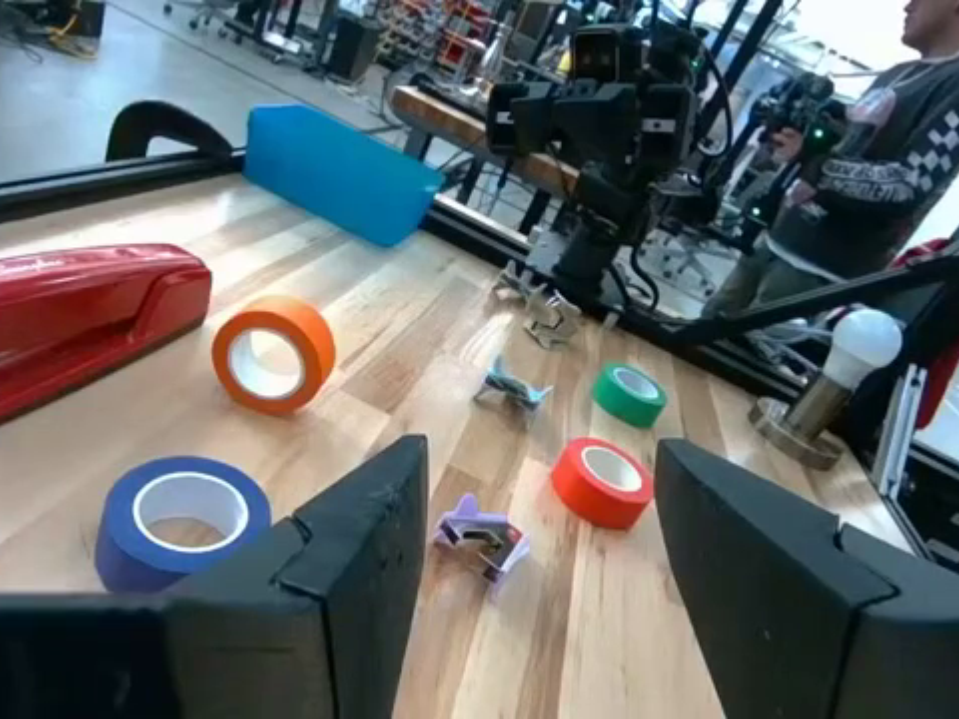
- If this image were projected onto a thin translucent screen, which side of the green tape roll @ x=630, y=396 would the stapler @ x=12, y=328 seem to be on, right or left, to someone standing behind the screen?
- Right.
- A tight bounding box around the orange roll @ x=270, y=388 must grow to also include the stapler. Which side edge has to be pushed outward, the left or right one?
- Left.
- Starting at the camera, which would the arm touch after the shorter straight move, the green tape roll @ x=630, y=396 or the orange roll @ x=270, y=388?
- The orange roll.
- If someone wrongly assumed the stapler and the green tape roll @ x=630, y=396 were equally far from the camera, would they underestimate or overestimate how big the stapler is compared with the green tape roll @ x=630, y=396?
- Overestimate.
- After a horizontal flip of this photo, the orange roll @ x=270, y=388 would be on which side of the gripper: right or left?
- Right.
